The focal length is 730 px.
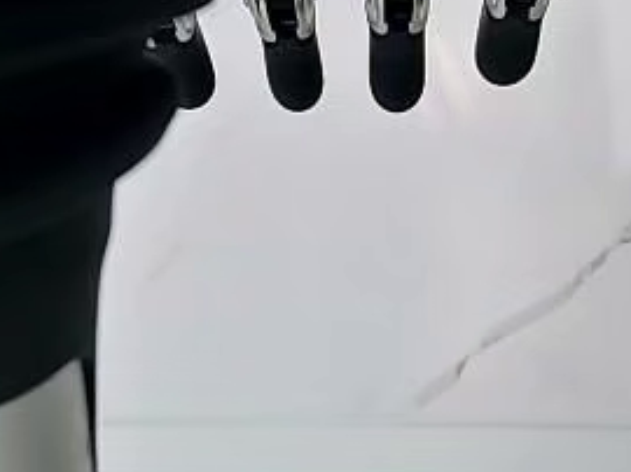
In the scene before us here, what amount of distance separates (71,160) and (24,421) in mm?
26

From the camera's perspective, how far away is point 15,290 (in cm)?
6.4

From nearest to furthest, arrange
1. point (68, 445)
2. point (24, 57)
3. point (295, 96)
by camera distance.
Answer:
point (24, 57), point (68, 445), point (295, 96)

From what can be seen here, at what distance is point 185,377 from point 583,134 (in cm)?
40.6

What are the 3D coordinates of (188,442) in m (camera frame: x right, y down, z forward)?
(-0.109, 0.179, 0.669)

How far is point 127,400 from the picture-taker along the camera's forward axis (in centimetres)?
69.6

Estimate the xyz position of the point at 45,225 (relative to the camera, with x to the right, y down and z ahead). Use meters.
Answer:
(-0.022, -0.001, 0.062)

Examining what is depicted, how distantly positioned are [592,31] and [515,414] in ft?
1.067

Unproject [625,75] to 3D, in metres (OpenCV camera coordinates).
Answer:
(0.258, -0.133, 0.589)

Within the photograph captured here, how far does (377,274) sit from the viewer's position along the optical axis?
2.088 feet

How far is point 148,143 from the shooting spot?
0.070 metres

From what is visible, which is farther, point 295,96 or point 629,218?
point 629,218

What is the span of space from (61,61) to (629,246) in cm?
57.8

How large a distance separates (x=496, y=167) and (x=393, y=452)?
0.821 ft

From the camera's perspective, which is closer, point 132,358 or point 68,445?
point 68,445

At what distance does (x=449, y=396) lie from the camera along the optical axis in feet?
1.969

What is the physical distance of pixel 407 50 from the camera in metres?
0.178

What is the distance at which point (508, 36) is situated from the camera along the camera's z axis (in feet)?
0.568

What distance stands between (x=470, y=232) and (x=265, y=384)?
22.1 cm

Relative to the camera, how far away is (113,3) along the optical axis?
0.057 metres

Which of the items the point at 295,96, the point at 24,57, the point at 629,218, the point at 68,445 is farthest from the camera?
the point at 629,218

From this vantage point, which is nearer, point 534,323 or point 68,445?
point 68,445

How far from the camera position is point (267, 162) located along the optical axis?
27.14 inches
